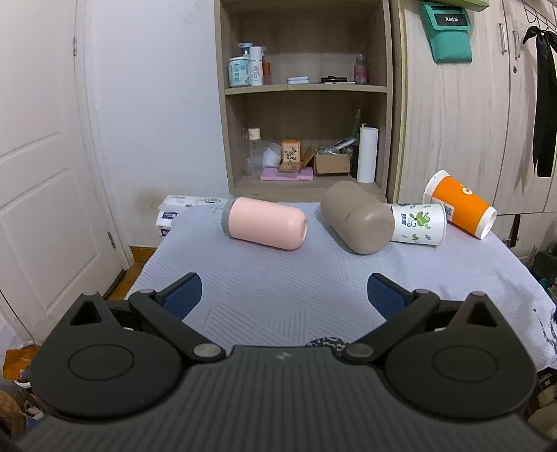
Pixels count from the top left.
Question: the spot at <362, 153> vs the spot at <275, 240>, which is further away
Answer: I'd go with the spot at <362, 153>.

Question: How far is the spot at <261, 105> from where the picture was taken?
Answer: 37.0 inches or so.

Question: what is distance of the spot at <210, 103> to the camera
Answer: 39.9 inches, roughly.

